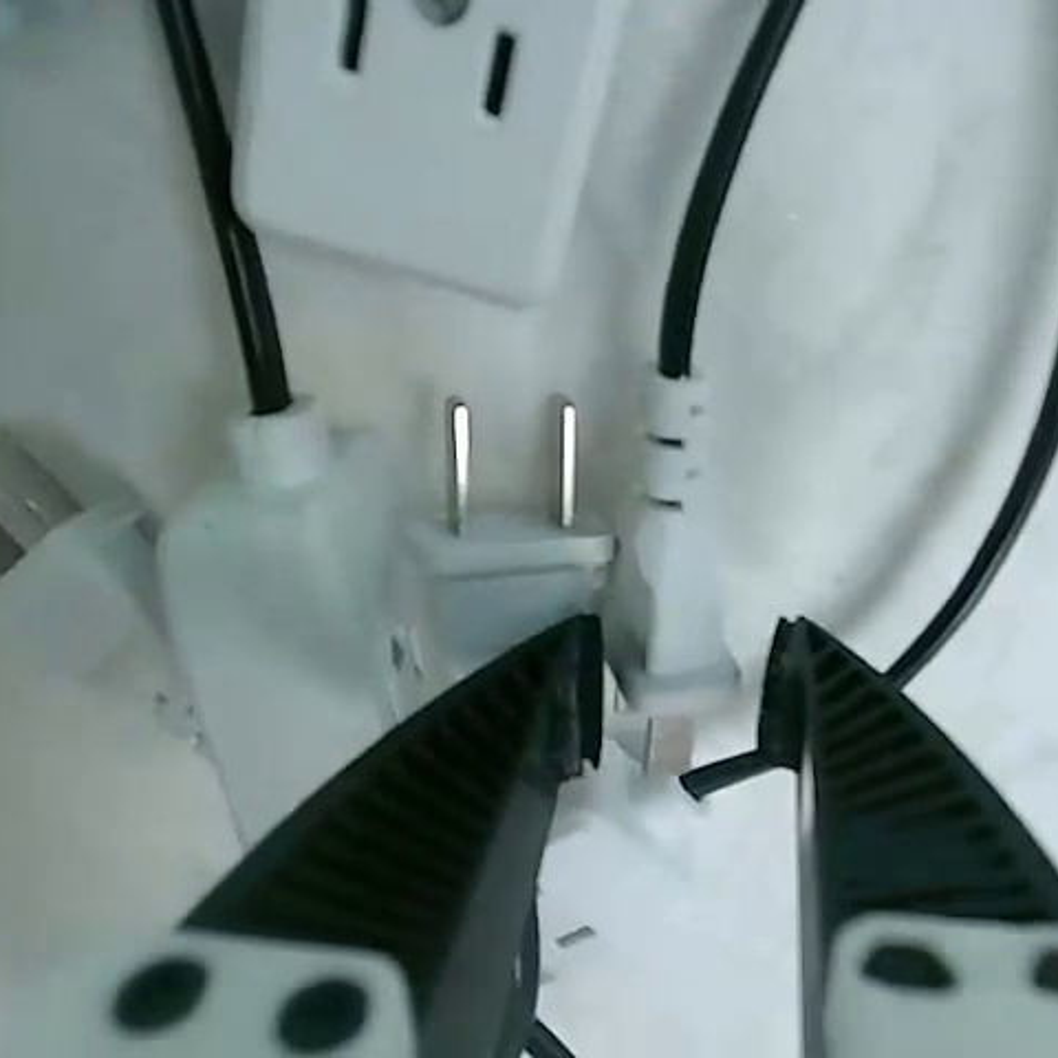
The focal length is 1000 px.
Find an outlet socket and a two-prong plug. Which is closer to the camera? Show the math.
Outlet socket: pixel (428, 124), depth ≈ 8.4 cm
Two-prong plug: pixel (505, 538), depth ≈ 11.9 cm
Depths: 8.4 < 11.9
Closer to the camera: outlet socket
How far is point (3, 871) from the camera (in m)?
0.18
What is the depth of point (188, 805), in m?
0.17
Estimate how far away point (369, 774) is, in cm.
10.0
